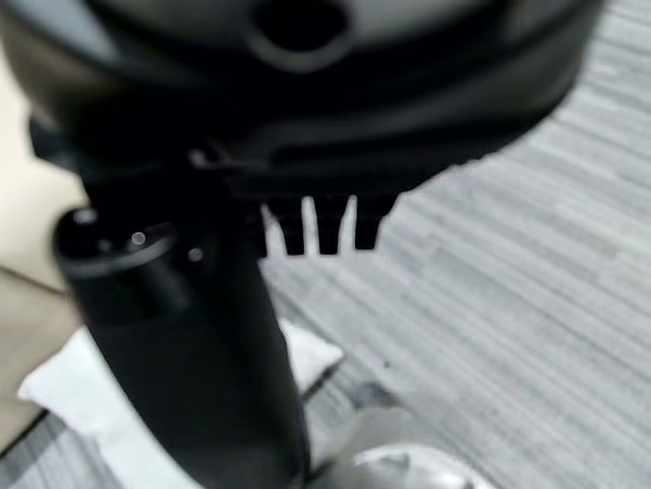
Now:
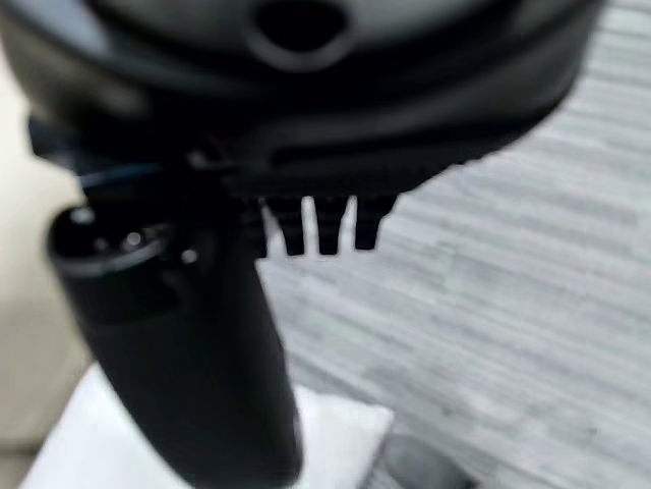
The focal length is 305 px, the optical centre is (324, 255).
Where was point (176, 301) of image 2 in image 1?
on the gripper
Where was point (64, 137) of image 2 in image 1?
on the gripper
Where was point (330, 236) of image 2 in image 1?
on the gripper
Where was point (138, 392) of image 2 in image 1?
on the gripper
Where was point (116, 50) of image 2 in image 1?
on the gripper
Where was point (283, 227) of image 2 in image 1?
on the gripper
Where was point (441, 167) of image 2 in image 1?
on the gripper
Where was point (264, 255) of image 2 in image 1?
on the gripper
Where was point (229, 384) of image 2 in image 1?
on the gripper
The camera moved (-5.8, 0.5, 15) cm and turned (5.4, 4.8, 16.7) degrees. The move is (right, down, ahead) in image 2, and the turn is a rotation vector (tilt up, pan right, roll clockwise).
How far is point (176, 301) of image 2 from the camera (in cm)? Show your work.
Match in image 1: it moves with the camera, so can't triangulate
Depth by eye ~ 5.4 cm
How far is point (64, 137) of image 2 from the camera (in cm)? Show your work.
Match in image 1: it moves with the camera, so can't triangulate
Depth by eye ~ 5.3 cm
